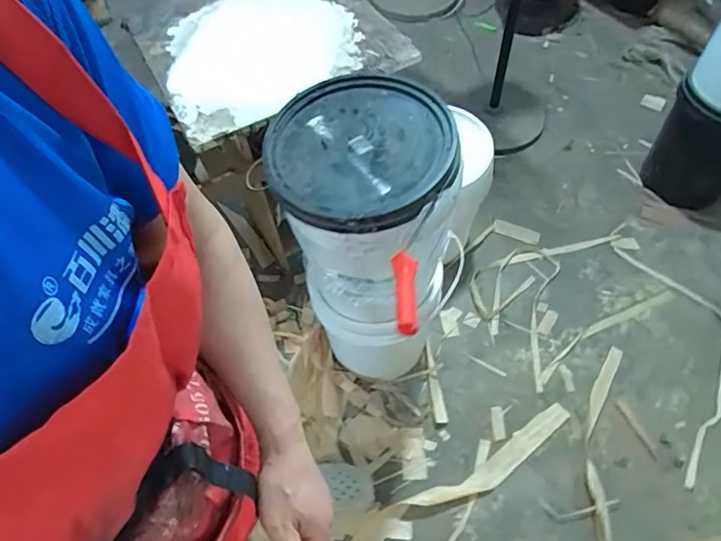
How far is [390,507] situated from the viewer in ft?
4.03

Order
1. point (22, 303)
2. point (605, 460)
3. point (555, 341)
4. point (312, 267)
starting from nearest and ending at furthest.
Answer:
point (22, 303), point (312, 267), point (605, 460), point (555, 341)

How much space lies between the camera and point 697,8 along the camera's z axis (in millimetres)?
2153

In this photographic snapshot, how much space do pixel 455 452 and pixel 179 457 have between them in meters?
1.04

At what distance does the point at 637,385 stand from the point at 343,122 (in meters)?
1.12

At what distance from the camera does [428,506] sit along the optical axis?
3.996 ft

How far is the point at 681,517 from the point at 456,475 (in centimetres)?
56.6

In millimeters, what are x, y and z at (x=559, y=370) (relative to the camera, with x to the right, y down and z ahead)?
(569, 284, 1409)

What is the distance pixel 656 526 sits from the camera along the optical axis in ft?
4.07

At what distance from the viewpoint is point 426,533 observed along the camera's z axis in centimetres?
119.1

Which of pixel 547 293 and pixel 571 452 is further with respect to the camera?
pixel 547 293

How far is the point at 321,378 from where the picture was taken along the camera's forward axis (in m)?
1.39

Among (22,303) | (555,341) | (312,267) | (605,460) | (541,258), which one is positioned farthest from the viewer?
(541,258)

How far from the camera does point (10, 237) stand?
0.21 meters

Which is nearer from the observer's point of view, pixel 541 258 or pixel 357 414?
pixel 357 414

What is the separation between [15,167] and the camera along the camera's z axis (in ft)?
0.69

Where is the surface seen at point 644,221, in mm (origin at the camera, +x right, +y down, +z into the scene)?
(1016, -176, 1764)

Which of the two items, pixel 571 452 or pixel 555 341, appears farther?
pixel 555 341

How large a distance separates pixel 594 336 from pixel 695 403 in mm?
296

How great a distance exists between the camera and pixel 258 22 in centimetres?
132.4

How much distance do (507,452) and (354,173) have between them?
87.8 centimetres

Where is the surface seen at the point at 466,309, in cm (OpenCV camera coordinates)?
(33.1, 12.4, 154.9)

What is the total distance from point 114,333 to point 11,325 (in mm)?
54
